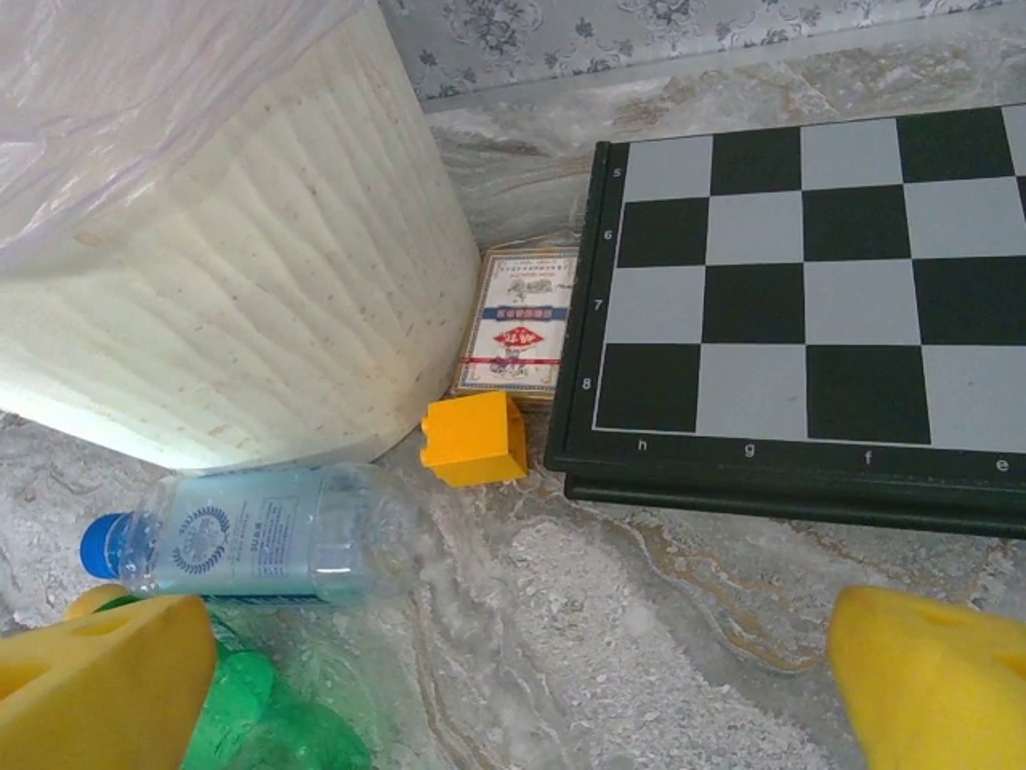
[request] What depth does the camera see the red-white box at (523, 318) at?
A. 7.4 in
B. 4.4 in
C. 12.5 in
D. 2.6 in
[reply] C
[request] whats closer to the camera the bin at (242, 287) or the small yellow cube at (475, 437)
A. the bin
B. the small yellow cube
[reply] A
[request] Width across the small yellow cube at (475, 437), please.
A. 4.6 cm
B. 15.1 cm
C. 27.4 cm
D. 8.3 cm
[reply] A
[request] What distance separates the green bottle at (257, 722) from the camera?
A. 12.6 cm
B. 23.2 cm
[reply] B
